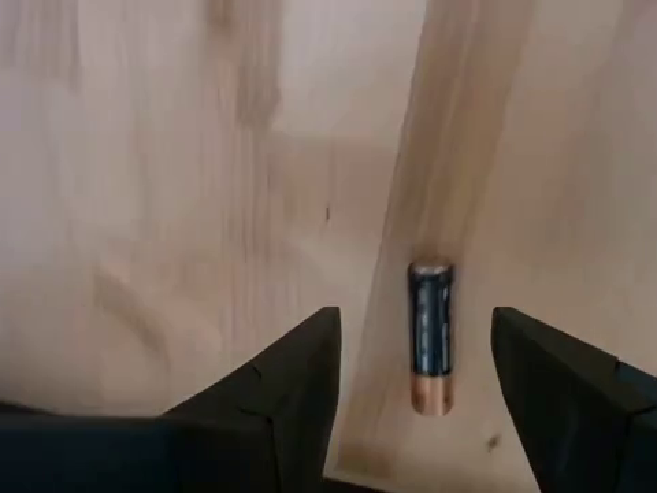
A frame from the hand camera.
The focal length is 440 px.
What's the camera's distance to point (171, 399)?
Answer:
17.3 cm.
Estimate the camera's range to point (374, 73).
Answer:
11.8 cm.
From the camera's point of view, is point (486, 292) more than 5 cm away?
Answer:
Yes.
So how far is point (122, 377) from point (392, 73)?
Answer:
14.5 cm.
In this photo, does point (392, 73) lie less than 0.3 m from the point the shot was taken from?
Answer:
Yes.
